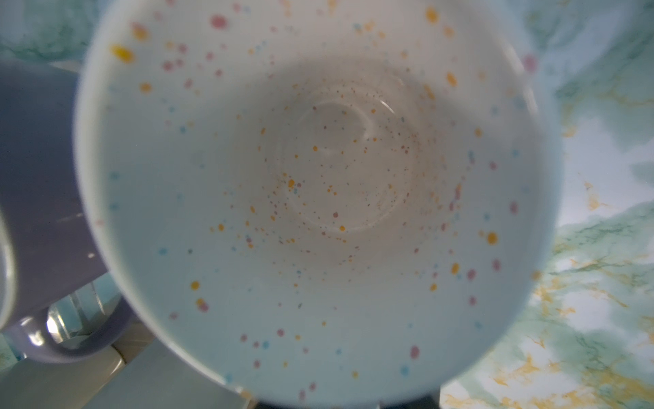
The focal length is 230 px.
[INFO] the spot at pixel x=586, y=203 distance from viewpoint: 13.1 centimetres.
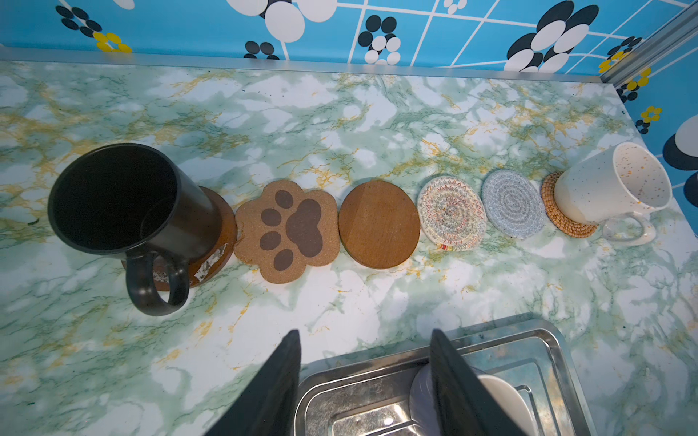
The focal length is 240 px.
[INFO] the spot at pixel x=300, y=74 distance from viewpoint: 37.7 centimetres.
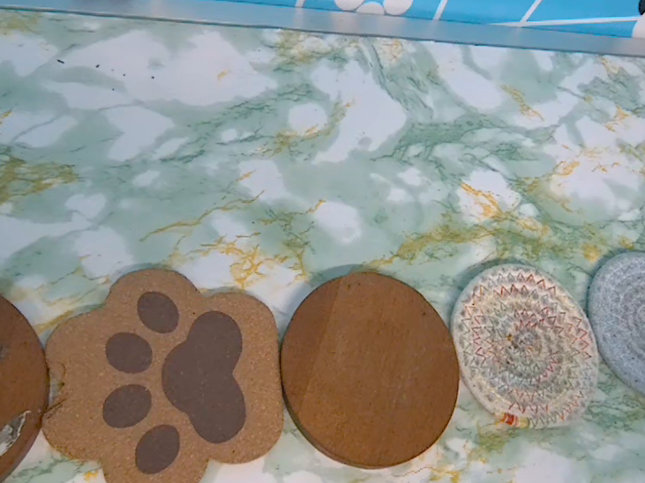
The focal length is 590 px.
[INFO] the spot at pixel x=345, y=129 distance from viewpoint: 42.5 centimetres.
